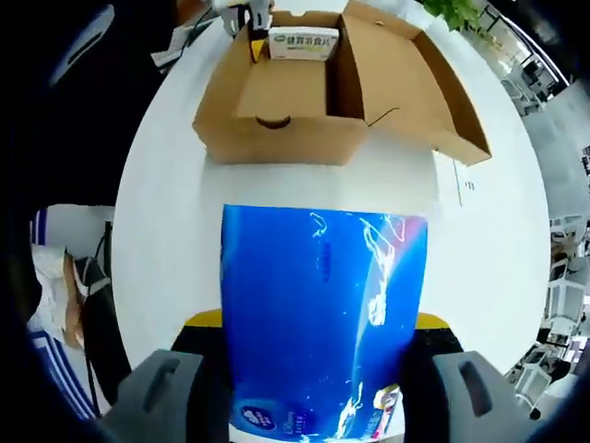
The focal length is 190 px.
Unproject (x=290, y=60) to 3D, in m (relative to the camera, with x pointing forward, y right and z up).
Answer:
(0.254, -0.032, 0.296)

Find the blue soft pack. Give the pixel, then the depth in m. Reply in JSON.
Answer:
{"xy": [323, 318], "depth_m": 0.061}

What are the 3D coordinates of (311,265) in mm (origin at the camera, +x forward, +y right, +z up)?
(63, 1, -13)

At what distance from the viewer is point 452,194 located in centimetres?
23.6

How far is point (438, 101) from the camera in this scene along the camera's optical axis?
181 mm

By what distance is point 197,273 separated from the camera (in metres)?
0.206

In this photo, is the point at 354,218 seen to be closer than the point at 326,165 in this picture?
Yes

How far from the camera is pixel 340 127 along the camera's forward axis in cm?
15.1

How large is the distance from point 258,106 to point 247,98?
0.029m

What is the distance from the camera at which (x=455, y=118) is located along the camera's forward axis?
0.175m

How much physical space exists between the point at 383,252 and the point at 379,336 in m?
0.033

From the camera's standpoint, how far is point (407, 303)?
0.063 meters

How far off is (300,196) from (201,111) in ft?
0.478

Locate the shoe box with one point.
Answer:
(277, 115)

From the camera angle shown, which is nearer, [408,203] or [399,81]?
[399,81]

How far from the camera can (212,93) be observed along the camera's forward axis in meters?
0.151

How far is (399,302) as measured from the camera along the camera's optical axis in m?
0.063

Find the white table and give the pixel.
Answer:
(479, 240)

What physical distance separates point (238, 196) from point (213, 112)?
0.104m

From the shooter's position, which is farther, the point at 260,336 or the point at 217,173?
the point at 217,173
